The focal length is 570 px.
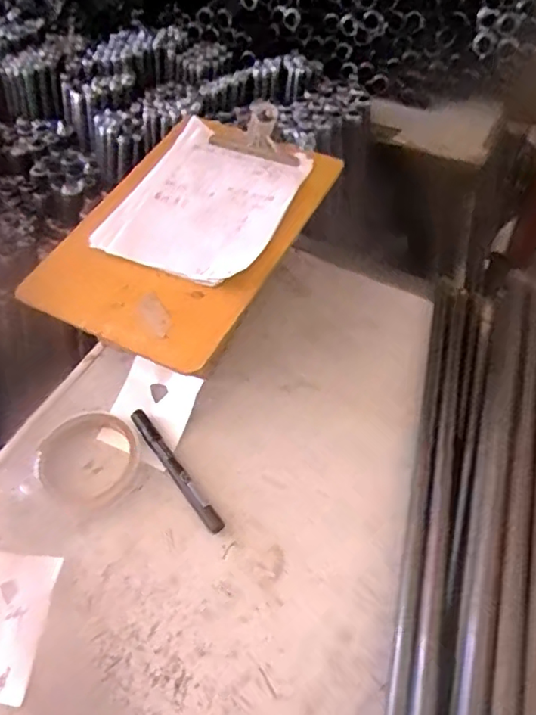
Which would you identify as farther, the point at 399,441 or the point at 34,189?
the point at 34,189

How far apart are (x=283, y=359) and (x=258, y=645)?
26.7 cm

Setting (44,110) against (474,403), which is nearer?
(474,403)

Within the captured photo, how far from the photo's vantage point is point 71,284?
503 millimetres

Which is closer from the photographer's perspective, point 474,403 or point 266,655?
point 266,655

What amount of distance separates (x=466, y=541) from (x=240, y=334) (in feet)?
0.963

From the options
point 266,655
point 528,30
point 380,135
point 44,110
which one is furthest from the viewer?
point 44,110

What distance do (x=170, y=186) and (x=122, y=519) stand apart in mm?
315

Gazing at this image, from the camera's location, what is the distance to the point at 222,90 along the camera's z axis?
808mm

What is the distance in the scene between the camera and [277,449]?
533mm

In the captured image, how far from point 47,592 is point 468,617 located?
1.065 ft

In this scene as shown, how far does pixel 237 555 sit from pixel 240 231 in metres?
0.288

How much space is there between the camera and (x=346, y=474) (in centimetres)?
51.8

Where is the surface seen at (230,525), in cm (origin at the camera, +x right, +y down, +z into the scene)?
(-3.2, 14.5, 49.1)

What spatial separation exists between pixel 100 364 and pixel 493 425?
37.9cm

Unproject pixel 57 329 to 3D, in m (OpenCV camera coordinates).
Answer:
(-0.311, -0.041, 0.839)

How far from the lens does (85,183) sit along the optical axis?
83.7 centimetres

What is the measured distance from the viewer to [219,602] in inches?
18.08

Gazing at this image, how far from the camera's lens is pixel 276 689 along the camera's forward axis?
16.63 inches

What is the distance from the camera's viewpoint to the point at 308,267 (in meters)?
0.684

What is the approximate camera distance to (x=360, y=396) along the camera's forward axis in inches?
22.73

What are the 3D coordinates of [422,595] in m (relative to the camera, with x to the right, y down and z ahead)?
(0.106, 0.163, 0.392)

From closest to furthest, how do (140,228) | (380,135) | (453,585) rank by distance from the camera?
(453,585) → (140,228) → (380,135)
